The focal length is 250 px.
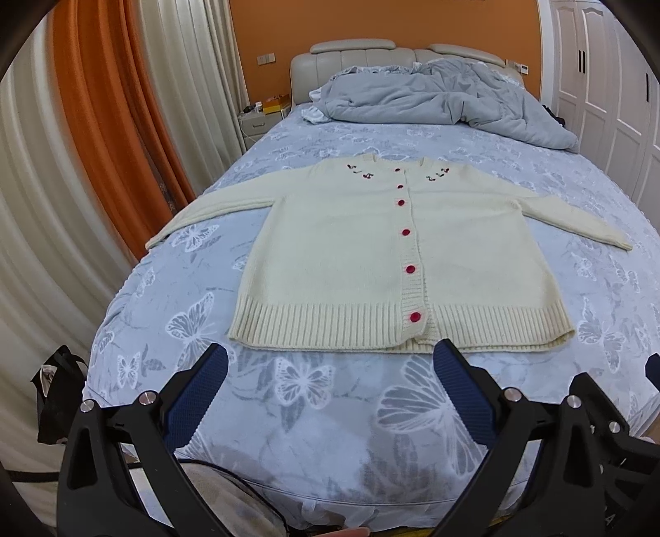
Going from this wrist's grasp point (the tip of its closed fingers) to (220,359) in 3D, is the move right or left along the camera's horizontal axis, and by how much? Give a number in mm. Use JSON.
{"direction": "left", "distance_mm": 48}

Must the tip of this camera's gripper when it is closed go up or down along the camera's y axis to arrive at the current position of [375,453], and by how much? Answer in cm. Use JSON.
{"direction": "down", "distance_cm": 14.2}

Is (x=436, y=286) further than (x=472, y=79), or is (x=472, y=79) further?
(x=472, y=79)

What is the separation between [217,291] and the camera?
1.197 ft

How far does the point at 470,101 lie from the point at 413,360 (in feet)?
3.755

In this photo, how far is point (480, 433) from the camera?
6.1 cm

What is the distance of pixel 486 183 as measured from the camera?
48.9 centimetres

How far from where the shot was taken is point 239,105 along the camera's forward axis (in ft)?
6.108

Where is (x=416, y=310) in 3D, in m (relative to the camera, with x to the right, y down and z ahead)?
(0.104, 0.049, 0.283)

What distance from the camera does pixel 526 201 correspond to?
1.350 ft

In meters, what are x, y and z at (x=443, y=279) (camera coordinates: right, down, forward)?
(0.154, 0.014, 0.316)

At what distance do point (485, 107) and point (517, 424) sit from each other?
1290 millimetres

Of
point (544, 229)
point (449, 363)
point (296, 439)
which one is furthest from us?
point (544, 229)

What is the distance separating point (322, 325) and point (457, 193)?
377 mm

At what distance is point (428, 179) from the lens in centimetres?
53.2

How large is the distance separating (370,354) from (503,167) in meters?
0.695

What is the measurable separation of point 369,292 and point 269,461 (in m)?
0.233

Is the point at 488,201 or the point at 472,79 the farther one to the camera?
the point at 472,79

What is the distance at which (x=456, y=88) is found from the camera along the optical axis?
1091 mm

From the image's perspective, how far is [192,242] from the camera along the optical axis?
0.468m

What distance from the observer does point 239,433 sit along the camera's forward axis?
0.218 metres

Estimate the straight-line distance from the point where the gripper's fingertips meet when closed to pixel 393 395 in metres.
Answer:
0.157

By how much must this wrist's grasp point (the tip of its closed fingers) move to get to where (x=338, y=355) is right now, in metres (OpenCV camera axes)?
(0.012, 0.063, 0.146)

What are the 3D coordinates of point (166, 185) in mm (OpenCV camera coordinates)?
(-877, -449, 1128)

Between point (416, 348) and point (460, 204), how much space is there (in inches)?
12.16

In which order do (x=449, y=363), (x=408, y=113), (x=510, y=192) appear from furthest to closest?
(x=408, y=113), (x=510, y=192), (x=449, y=363)
